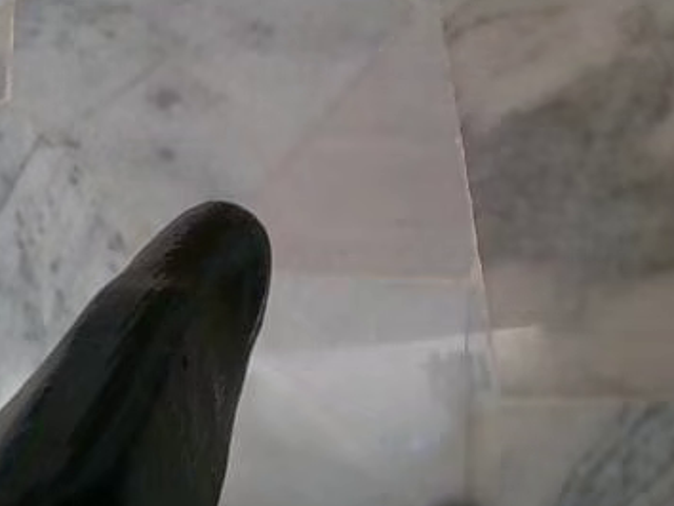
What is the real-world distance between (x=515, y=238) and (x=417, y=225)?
85 mm

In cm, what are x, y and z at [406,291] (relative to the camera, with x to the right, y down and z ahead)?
(6.1, 3.4, 66.5)

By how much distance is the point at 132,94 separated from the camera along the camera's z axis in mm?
743

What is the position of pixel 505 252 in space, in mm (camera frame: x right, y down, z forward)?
(146, -1, 655)

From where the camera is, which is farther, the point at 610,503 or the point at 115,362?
the point at 610,503

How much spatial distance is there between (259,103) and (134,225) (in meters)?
0.161

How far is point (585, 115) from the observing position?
26.05 inches

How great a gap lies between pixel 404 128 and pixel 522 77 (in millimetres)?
116

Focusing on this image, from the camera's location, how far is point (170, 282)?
7.6cm

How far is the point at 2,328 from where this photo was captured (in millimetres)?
726

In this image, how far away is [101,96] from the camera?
749 mm

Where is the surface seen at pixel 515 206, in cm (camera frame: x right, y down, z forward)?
(15.6, -4.0, 66.0)

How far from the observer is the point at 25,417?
64mm

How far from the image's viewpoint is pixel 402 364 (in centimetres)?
65.6

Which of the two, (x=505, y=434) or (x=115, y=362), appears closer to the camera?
(x=115, y=362)

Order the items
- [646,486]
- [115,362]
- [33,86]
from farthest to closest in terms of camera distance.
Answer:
[33,86], [646,486], [115,362]

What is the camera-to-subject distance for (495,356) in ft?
2.110

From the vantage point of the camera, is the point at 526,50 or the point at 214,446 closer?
the point at 214,446

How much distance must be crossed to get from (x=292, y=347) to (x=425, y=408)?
0.411 feet

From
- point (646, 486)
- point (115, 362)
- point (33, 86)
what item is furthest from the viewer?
point (33, 86)

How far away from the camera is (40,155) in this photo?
749 mm

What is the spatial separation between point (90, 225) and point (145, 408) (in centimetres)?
69.9

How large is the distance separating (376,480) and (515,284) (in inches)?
7.86
